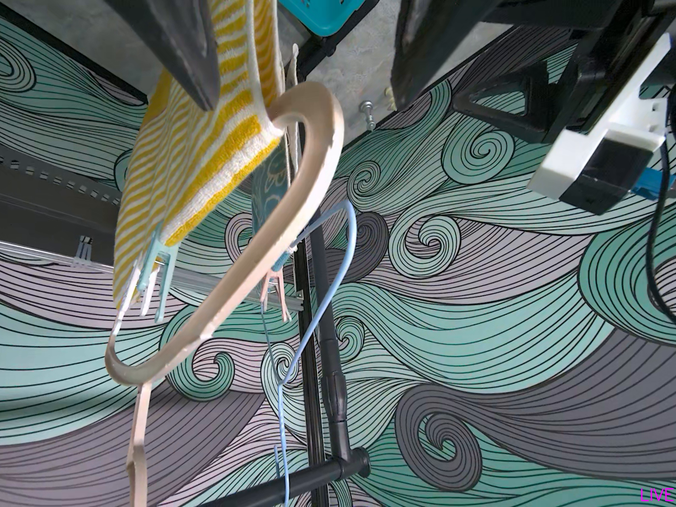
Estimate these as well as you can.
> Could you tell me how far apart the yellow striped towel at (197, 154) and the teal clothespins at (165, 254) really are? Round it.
3 inches
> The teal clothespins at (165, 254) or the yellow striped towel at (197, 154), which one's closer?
The yellow striped towel
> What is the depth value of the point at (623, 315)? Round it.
18 inches
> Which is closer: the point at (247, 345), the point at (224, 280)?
The point at (224, 280)
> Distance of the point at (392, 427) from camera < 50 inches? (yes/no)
Yes
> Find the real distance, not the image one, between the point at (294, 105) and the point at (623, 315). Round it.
22 inches
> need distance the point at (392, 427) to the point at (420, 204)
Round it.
18 inches
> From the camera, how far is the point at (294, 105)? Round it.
5 inches
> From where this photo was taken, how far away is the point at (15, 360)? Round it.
14 inches
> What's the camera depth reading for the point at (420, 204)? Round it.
28 inches
